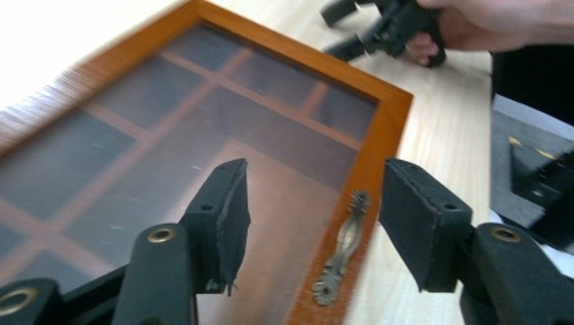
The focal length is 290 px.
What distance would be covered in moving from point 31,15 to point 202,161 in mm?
243

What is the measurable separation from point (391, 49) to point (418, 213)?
245mm

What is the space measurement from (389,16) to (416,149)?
0.425 feet

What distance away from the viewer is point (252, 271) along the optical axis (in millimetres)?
183

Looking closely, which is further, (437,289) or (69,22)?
(69,22)

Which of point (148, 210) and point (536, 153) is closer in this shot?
point (148, 210)

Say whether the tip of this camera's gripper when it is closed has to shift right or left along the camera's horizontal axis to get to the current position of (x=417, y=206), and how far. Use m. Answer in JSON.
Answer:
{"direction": "right", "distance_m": 0.026}

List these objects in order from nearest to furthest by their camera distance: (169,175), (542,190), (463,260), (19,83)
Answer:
(463,260) < (169,175) < (19,83) < (542,190)

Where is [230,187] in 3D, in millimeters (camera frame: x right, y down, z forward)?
(-16, 7, 85)

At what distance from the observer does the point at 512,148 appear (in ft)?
4.85

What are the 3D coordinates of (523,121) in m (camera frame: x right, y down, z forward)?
(1.327, -0.234, 1.638)

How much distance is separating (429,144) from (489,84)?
166mm

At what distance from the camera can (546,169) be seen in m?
1.34

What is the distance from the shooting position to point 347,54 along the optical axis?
12.21 inches

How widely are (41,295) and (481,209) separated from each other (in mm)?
291

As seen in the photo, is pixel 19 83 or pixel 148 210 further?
pixel 19 83

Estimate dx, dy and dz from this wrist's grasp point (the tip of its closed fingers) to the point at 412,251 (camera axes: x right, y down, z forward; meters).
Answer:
(0.026, 0.018, -0.030)

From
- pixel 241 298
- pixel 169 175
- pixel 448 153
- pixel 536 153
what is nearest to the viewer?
pixel 241 298

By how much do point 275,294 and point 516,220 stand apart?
4.673 ft

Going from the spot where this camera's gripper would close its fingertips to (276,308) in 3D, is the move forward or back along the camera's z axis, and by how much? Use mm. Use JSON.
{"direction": "forward", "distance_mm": 60}

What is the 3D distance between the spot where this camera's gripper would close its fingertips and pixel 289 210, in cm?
10.1

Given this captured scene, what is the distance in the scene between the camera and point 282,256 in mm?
192

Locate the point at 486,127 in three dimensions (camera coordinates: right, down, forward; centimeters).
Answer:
(21.8, -3.8, 31.8)

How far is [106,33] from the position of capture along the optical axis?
28.8 cm

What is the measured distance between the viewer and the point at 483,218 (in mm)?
246

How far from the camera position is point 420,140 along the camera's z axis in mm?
287

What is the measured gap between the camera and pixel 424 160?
273 millimetres
